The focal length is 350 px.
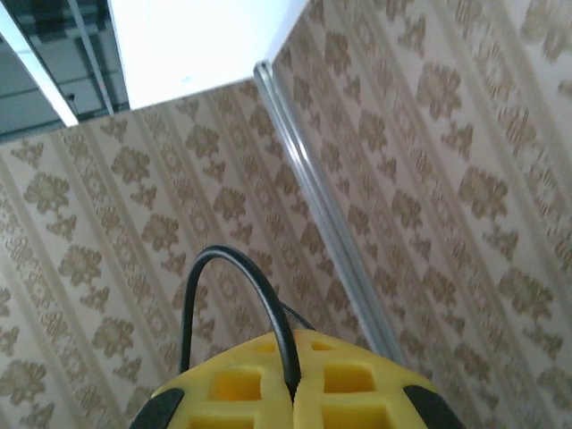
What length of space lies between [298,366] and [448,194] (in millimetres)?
455

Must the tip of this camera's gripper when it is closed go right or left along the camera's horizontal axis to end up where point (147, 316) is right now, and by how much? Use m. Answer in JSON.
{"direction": "left", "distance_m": 0.255}

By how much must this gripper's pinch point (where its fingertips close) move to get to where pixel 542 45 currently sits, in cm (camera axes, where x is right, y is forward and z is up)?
(22.7, 21.6, 18.7)

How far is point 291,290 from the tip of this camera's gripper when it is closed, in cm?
63.7

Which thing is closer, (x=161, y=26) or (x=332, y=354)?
(x=332, y=354)

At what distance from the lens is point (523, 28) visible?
1.041 ft

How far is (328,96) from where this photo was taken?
61.0 cm

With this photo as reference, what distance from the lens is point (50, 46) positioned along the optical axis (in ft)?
9.149

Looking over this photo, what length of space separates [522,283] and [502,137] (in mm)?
184

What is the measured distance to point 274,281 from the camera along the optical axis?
27.91 inches

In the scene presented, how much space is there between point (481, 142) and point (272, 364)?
1.345 feet

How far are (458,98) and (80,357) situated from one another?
68.6 centimetres

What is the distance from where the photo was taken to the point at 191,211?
66.9 cm

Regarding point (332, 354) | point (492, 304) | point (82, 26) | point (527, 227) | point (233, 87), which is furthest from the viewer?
point (82, 26)

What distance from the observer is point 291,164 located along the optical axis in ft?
2.442

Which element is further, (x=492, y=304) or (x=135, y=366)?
(x=135, y=366)

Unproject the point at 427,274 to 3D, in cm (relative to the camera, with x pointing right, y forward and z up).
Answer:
(22.8, 57.0, -9.9)

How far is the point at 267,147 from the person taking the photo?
735 mm

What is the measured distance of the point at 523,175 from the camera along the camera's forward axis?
0.369 m

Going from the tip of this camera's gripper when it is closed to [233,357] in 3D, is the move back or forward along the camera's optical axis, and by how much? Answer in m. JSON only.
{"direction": "back", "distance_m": 0.019}

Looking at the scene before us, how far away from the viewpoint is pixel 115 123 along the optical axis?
63.8cm

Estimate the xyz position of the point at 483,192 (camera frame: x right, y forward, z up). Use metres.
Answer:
(0.236, 0.421, 0.026)

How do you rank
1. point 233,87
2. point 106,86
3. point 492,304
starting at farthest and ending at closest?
point 106,86 > point 233,87 > point 492,304

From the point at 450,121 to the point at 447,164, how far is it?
0.188 feet

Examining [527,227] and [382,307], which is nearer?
[527,227]

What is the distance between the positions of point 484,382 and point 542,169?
375 millimetres

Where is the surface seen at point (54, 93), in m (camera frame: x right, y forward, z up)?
(-1.687, 2.481, 0.869)
